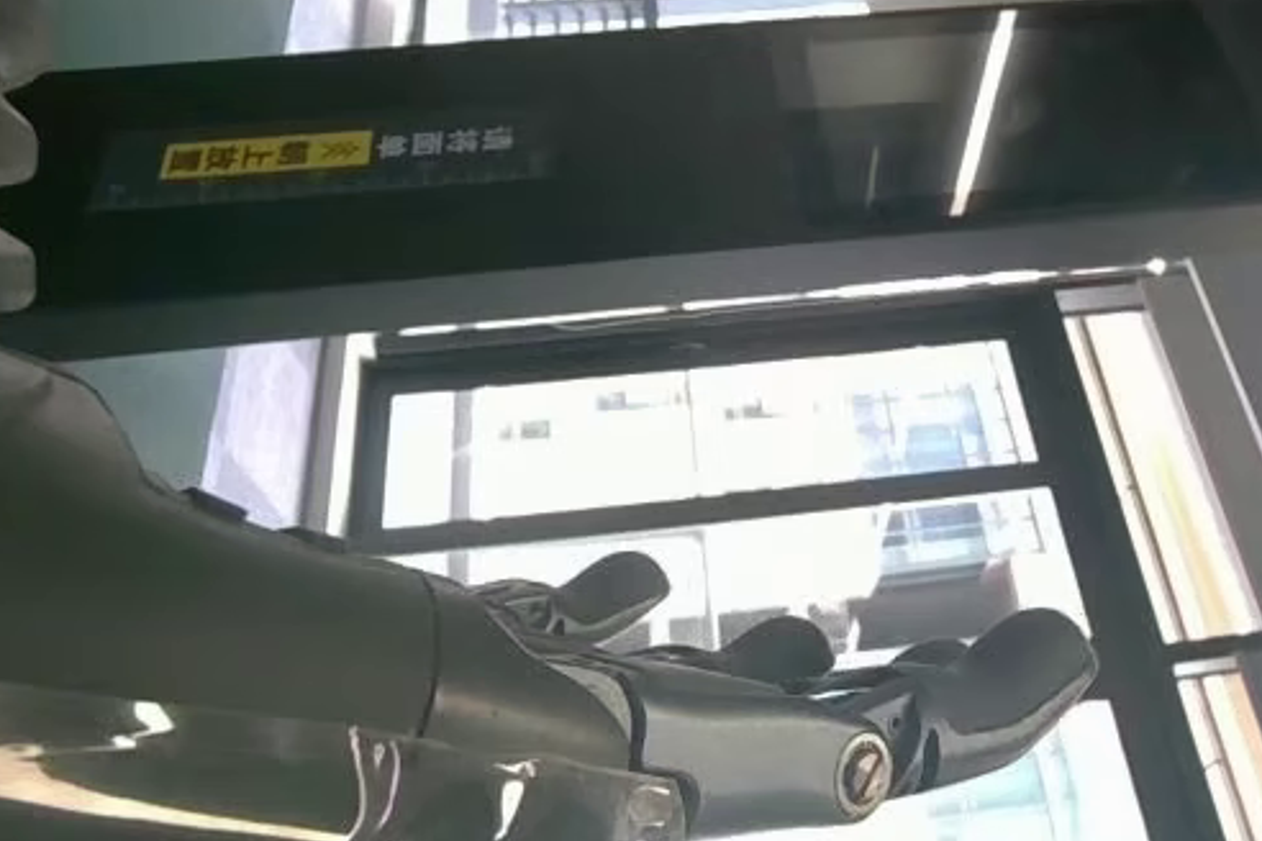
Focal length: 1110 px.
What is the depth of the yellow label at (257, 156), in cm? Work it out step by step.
True size ≈ 8.6 cm
Edge pixels: (161, 163), (371, 148)
Apparent size = √((371 − 161)² + (163 − 148)²) = 211 px
Distance = focal length × true size / apparent size = 1110 × 8.6 / 211 = 45.2 cm
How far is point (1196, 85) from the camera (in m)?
0.514
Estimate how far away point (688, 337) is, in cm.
303.0
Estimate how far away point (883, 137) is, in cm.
48.7
